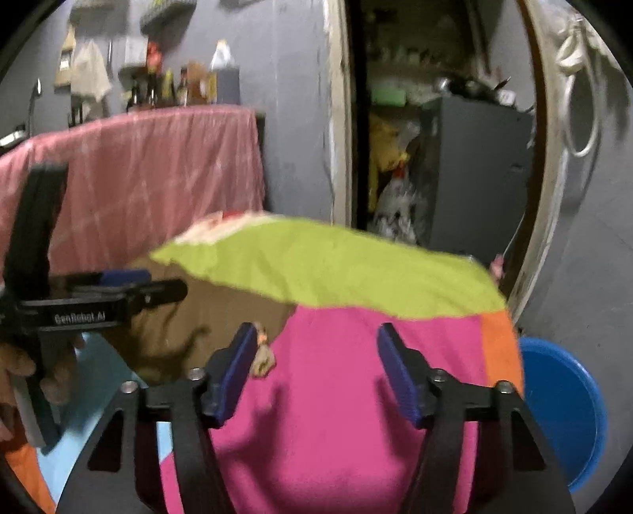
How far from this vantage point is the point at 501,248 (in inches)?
36.39

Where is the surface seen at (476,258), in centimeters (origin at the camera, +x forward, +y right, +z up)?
(99.5, 78.9, 2.6)

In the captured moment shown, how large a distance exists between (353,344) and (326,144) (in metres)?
0.631

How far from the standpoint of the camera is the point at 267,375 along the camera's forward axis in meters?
0.160

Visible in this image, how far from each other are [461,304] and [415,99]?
71.30 inches

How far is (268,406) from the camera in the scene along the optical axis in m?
0.137

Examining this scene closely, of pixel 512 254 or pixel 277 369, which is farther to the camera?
pixel 512 254

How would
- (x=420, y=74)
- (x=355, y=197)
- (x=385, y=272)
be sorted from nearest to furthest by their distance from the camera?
1. (x=385, y=272)
2. (x=355, y=197)
3. (x=420, y=74)

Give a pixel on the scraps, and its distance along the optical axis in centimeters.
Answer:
(263, 356), 16.6 centimeters

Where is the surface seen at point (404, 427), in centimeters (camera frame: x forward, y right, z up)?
(11.5, 5.5, -9.9)

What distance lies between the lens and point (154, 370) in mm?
149

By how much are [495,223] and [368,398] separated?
3.731 ft

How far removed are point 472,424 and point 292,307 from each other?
181 mm

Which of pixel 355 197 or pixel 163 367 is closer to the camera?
pixel 163 367

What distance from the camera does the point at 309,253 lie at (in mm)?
306

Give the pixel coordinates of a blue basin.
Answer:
(566, 411)

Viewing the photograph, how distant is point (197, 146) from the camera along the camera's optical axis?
0.423 m

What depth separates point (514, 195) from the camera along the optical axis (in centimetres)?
79.7

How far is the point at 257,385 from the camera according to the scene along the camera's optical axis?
0.152m

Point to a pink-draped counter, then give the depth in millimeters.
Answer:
(150, 170), 334 millimeters
